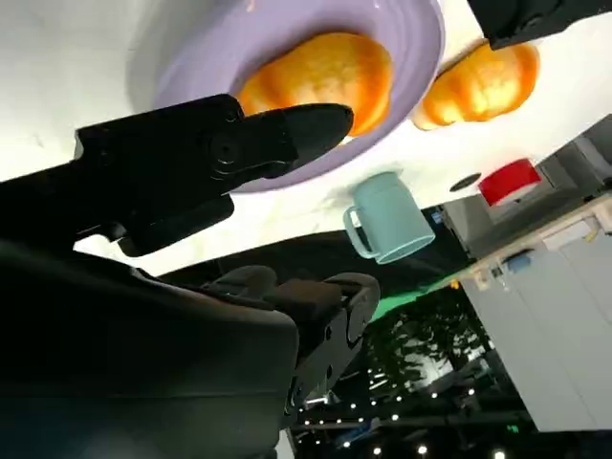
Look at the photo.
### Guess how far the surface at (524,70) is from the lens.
The camera is 292 mm from the surface at (524,70).

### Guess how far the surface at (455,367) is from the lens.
The camera is 4227 mm from the surface at (455,367).

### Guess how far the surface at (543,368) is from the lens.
The camera is 2124 mm from the surface at (543,368).

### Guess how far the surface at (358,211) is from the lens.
The camera is 472 mm from the surface at (358,211).

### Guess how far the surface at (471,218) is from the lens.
The camera is 2153 mm from the surface at (471,218).

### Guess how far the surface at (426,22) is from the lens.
The camera is 220 mm from the surface at (426,22).

